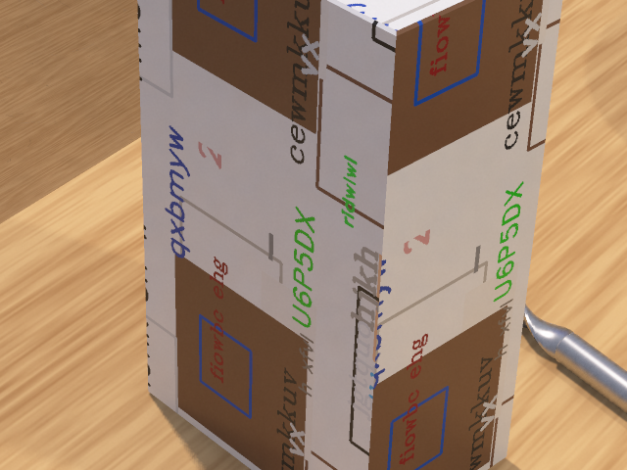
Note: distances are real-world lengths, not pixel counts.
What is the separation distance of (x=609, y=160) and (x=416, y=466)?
0.218m

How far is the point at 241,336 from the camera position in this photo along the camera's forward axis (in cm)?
53.0

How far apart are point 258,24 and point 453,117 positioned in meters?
0.055

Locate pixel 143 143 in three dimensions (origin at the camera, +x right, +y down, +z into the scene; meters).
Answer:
(-0.049, -0.026, 0.528)

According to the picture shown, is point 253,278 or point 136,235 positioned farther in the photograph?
point 136,235

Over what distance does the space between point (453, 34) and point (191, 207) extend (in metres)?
0.111

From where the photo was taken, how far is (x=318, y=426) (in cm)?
51.8

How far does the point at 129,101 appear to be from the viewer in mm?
2210

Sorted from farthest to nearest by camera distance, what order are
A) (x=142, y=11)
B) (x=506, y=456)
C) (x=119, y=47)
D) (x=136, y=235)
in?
(x=119, y=47) → (x=136, y=235) → (x=506, y=456) → (x=142, y=11)

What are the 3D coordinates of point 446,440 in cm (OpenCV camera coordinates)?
(3.8, 5.9, 53.2)

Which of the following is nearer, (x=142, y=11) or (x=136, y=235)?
(x=142, y=11)

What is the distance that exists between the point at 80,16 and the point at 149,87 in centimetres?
189.7

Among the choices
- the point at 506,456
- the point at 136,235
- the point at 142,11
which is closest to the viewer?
the point at 142,11

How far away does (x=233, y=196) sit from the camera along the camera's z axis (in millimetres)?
505

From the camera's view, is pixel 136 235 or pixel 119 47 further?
pixel 119 47

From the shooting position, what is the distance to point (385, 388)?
496mm

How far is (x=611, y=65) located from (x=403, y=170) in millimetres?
329

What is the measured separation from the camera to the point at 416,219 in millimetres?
470

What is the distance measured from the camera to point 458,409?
52.9 cm

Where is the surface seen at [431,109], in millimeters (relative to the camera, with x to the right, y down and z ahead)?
(29, -31, 453)

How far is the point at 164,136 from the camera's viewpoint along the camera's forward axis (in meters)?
0.519

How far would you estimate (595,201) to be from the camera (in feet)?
2.233

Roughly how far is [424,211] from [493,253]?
41 mm
